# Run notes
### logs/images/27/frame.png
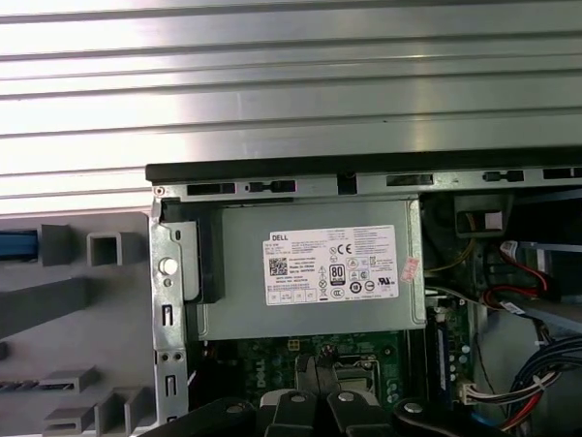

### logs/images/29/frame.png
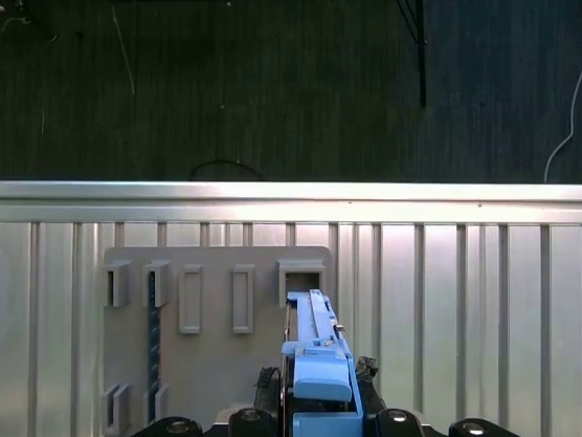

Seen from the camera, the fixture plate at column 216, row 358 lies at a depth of 372mm.
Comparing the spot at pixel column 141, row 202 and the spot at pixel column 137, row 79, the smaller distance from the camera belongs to the spot at pixel column 141, row 202.
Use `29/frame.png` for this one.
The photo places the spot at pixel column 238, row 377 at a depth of 373mm.
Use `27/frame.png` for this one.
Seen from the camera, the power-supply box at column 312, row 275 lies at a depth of 222mm.
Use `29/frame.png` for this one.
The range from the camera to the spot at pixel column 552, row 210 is 386mm.
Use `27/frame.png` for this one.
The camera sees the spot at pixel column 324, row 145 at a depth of 384mm.
